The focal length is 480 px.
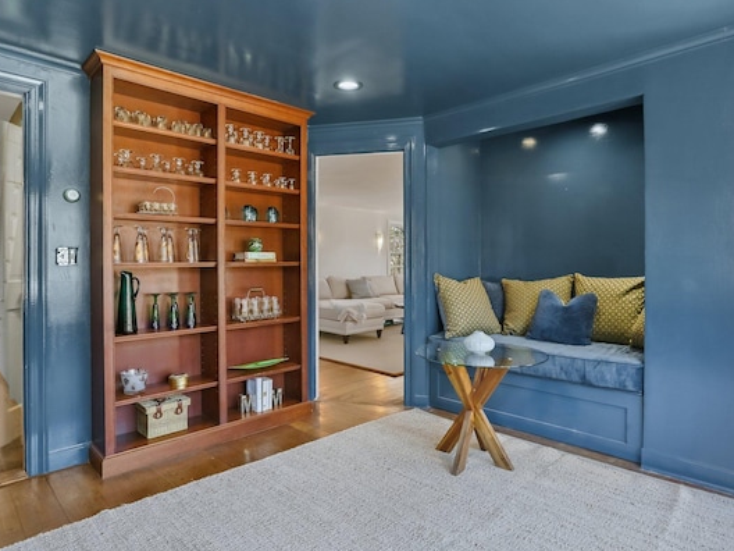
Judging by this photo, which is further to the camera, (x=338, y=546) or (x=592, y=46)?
(x=592, y=46)

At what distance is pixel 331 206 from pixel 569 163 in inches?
236

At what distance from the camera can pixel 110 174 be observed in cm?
266

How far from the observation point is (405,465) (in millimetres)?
2676

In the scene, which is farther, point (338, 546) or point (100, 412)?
point (100, 412)

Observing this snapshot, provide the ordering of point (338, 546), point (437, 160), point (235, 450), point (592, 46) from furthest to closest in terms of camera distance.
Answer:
point (437, 160), point (235, 450), point (592, 46), point (338, 546)

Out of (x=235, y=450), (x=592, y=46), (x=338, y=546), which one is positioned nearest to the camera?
(x=338, y=546)

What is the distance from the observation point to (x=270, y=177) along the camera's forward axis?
3.71 metres

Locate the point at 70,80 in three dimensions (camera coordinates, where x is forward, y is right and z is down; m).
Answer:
(2.79, -1.69, -1.12)

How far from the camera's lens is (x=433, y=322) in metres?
3.85

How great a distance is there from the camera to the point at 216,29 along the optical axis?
2.37 meters

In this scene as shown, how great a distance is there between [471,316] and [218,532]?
229 centimetres

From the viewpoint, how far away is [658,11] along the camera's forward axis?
2158mm

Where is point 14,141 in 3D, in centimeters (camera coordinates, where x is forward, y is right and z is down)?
(307, -221, -84)

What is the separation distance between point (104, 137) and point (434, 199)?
2.32 metres

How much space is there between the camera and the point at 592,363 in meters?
2.85

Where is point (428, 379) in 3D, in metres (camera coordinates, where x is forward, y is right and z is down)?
(3.82, 0.50, 0.83)

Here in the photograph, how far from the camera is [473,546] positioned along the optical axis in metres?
1.90

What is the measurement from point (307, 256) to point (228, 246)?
2.43 ft

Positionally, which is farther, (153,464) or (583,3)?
(153,464)

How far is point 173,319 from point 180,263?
370 millimetres

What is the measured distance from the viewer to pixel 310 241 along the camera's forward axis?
4.15 meters

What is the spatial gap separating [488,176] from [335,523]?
3.26 metres
